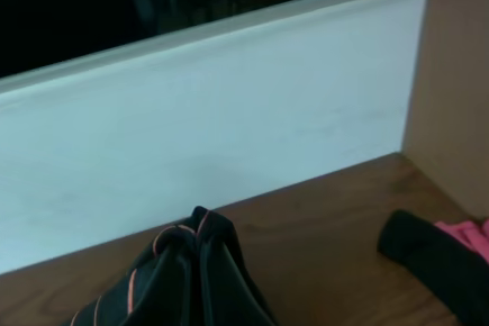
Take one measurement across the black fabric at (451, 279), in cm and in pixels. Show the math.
True size ≈ 8.8 cm
Edges: (437, 296), (476, 252)
Apparent size = √((476 - 437)² + (296 - 252)²) = 59 px
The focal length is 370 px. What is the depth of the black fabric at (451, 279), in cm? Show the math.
Depth = focal length · true size / apparent size = 370 · 8.8 / 59 = 55.2 cm
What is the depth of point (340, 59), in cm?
63.4
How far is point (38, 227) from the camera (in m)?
0.69
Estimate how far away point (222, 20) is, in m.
0.60
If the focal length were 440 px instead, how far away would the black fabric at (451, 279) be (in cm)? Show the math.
Depth = focal length · true size / apparent size = 440 · 8.8 / 59 = 65.6 cm
